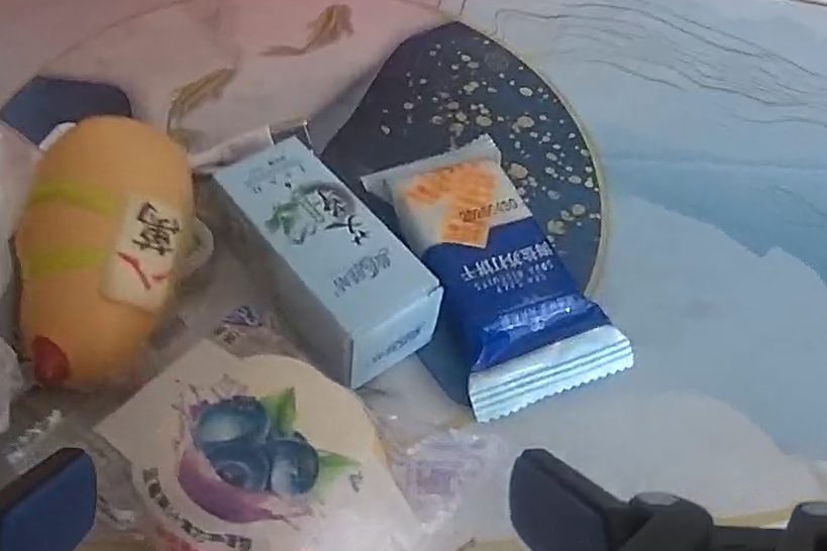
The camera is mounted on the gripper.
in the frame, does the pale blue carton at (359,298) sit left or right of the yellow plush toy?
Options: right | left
right
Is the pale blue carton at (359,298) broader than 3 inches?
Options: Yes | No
No
